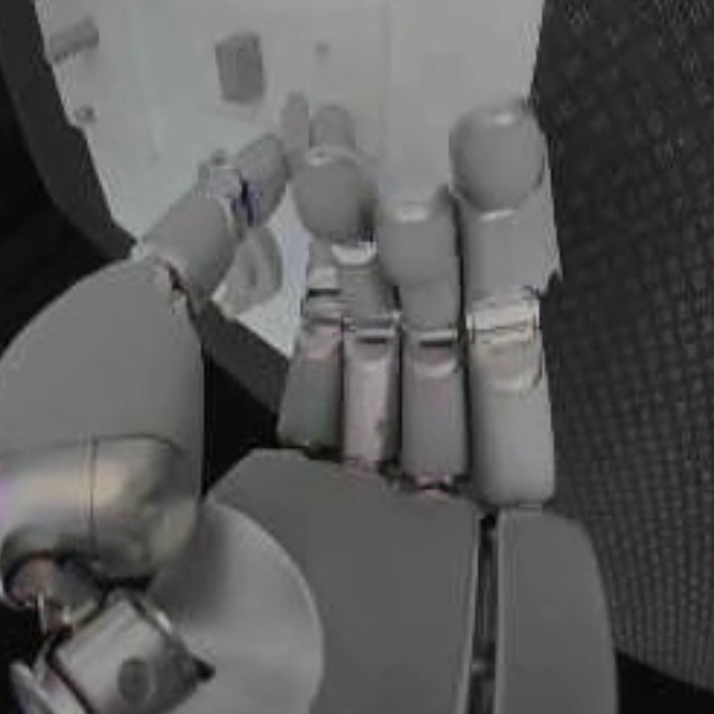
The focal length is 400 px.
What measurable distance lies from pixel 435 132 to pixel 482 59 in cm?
3.0

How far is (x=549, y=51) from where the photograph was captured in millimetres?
102

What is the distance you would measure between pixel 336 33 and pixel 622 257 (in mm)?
120

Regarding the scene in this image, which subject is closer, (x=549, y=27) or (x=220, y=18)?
(x=549, y=27)

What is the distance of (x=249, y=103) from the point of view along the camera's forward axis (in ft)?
0.532

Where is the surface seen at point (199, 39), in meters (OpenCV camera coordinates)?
(-0.075, -0.124, 0.156)

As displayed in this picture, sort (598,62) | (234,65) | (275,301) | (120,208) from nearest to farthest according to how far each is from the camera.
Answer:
(598,62)
(234,65)
(275,301)
(120,208)

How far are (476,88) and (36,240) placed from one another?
1.432 m

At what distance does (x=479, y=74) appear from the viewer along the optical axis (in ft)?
0.379

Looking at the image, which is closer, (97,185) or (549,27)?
(549,27)

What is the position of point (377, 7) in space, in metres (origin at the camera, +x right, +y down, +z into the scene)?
(0.011, -0.090, 0.109)

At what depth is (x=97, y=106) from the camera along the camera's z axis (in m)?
0.236

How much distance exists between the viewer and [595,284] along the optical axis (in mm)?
136

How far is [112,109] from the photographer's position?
0.229 meters

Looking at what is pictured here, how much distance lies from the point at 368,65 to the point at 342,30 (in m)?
0.014

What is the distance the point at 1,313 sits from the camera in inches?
33.64

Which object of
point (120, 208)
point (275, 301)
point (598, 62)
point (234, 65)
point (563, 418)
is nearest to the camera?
point (598, 62)

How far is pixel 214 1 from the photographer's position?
0.138 metres

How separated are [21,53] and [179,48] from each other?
385 millimetres

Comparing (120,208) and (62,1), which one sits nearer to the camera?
(62,1)

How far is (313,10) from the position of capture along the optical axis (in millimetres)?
118

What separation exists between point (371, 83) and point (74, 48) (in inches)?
8.00

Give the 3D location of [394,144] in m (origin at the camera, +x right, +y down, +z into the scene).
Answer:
(0.017, -0.067, 0.148)
